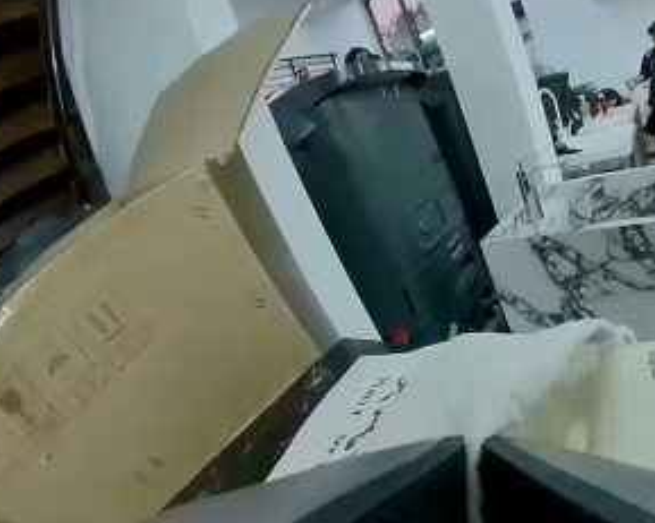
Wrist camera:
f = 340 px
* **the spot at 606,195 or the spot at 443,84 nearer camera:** the spot at 606,195
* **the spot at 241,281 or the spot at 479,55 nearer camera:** the spot at 241,281
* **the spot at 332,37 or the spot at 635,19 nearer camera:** the spot at 635,19
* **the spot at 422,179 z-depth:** 41.1 inches
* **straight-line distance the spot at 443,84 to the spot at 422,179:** 22.2 inches
